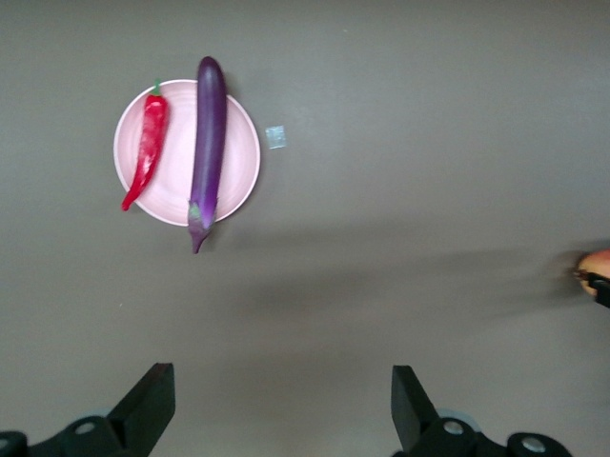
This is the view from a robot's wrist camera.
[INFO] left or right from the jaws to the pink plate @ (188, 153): left
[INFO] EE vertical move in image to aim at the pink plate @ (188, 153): up
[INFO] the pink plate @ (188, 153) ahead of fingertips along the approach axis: 38 cm
